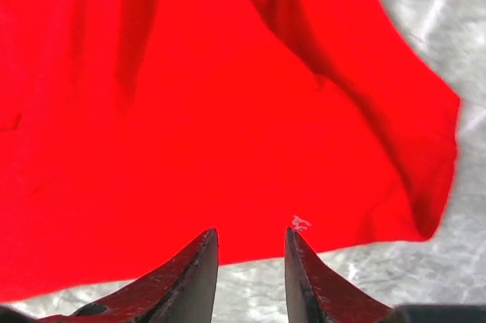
Operator: Say how far the tool tip is from the red fabric near 134,102.
Robot: Around 13.5 cm to the red fabric near 134,102.
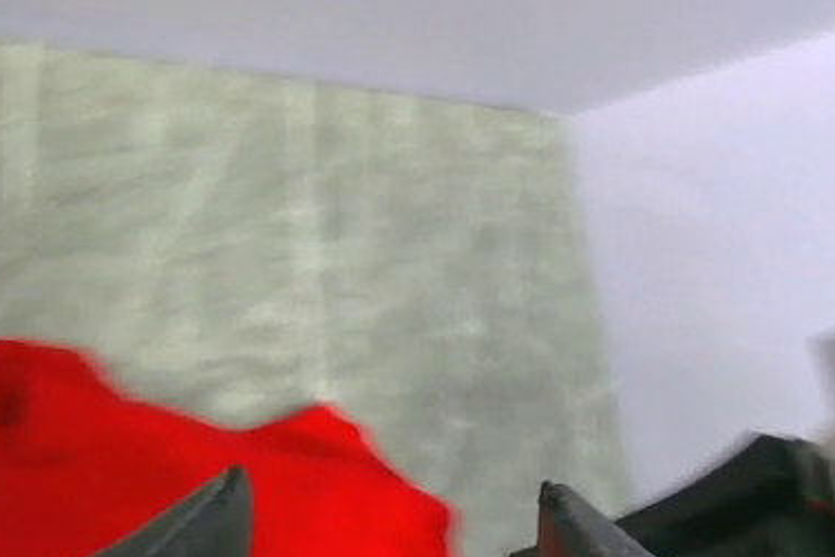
Operator: Say how far the tool tip is from the red cloth near 20,465.
Robot: Around 15.9 cm to the red cloth near 20,465.
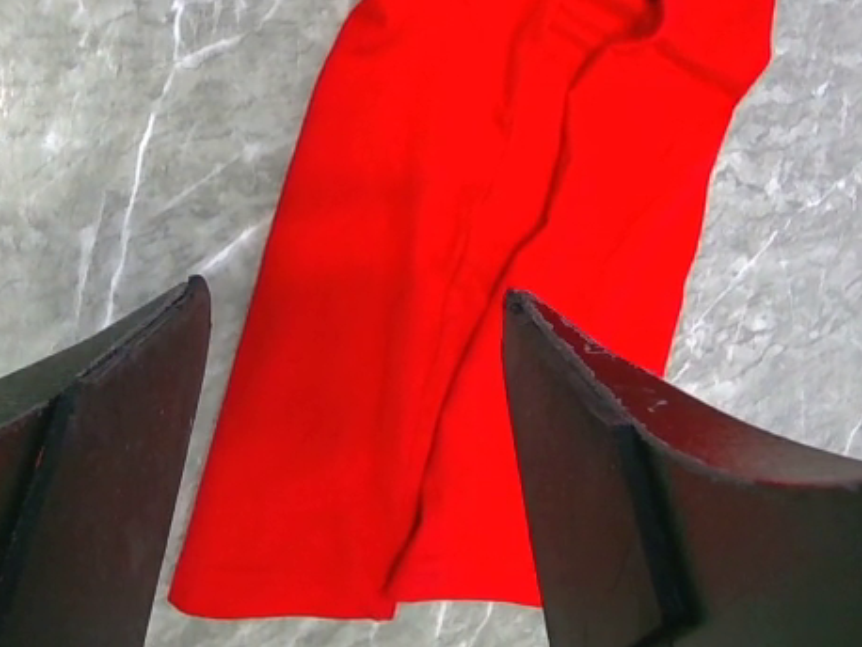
Operator: Say how far the tool tip is from the red cloth near 546,59.
Robot: Around 24.9 cm to the red cloth near 546,59.
